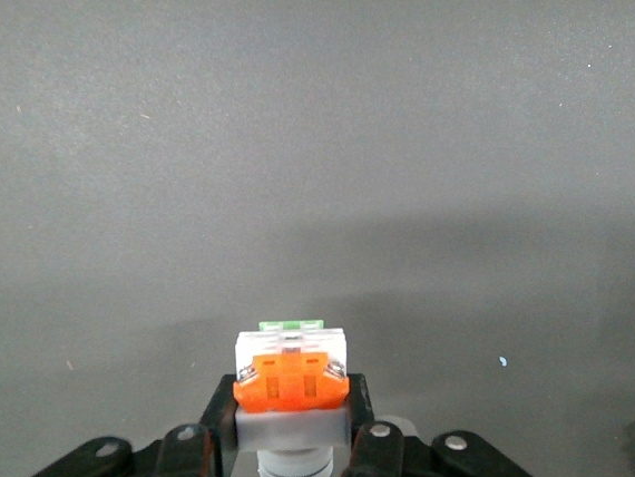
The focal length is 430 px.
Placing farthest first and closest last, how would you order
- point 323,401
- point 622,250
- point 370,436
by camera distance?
1. point 622,250
2. point 323,401
3. point 370,436

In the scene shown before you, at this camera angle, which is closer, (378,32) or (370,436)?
(370,436)

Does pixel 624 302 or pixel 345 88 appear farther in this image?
pixel 624 302

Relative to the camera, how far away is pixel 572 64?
0.722 ft

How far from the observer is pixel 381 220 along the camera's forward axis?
22.8 cm

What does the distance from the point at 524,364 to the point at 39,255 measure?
273 mm

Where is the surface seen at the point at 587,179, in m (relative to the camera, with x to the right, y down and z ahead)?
(0.145, -0.031, 0.230)

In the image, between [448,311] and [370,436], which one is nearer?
[370,436]

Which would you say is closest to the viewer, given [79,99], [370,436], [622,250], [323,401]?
[370,436]

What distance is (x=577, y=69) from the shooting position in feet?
0.724

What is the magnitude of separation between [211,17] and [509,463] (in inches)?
8.46

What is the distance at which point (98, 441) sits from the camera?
0.355 feet

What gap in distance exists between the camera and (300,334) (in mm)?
157

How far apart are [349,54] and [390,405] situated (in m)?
0.191

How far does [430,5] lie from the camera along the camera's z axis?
0.212 metres

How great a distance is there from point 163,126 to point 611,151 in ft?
0.765

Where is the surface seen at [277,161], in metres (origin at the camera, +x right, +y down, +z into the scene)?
(-0.020, -0.039, 0.221)

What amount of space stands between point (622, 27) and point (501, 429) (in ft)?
0.747

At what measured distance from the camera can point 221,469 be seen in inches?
4.88

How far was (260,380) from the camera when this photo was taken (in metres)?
0.137

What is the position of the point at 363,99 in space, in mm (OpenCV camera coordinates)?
(23, -69, 218)

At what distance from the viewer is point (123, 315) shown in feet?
0.753

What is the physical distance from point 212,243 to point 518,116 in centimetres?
17.2
